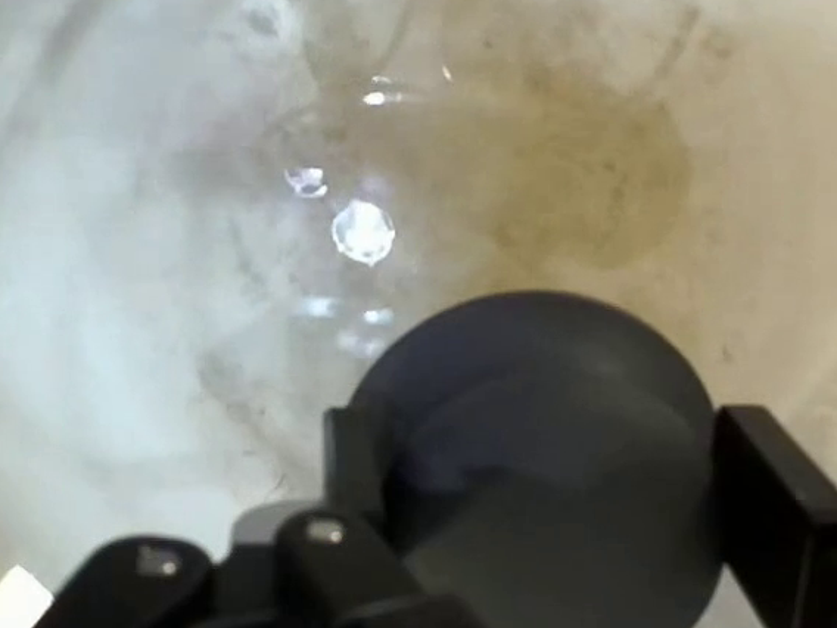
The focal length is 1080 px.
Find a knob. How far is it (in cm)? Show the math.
Location: (562, 549)
Opposite edges: (401, 338), (706, 606)
Span in pixels = sqrt((706 - 401)^2 + (606 - 338)^2) = 406 px
Physical span: about 5.9 cm
Depth = focal length * physical span / span in pixels = 1080 * 5.9 / 406 = 15.7 cm
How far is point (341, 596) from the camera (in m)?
0.110
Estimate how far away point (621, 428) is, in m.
0.152
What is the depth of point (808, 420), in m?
0.210
